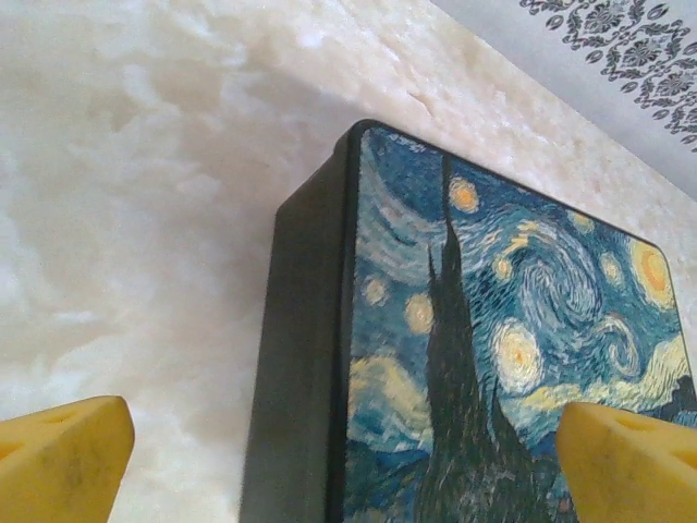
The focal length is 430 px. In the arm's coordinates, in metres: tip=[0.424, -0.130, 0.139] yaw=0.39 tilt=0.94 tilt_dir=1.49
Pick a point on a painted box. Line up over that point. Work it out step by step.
Painted box: at (449, 304)
Spot straight below the gripper: (198, 419)
Error right in the picture ≈ 0.071 m
Error up in the picture ≈ 0.043 m
Picture right, in the arm's axes = (cos(yaw), sin(yaw)) = (cos(0.39), sin(0.39)) = (0.925, 0.380)
Picture up, in the arm's axes = (-sin(yaw), cos(yaw)) = (-0.380, 0.925)
Move = error right × picture right + error up × picture up = 0.071 × (0.925, 0.380) + 0.043 × (-0.380, 0.925) = (0.049, 0.067) m
Target = tip + move = (0.424, -0.130) + (0.049, 0.067) = (0.473, -0.063) m
Distance to move = √(0.049² + 0.067²) = 0.083 m
Lined up before the move (within 0.02 m)? 0.083 ≥ 0.02, so no
